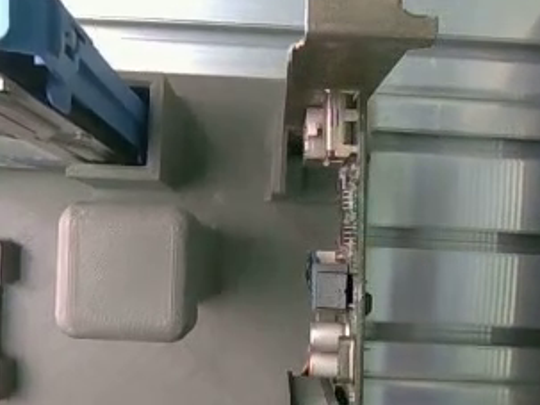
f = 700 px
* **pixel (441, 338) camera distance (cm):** 29
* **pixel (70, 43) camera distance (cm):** 17
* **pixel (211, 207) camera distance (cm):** 29
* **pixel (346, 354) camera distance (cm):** 15
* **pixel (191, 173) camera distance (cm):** 29
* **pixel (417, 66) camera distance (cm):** 30
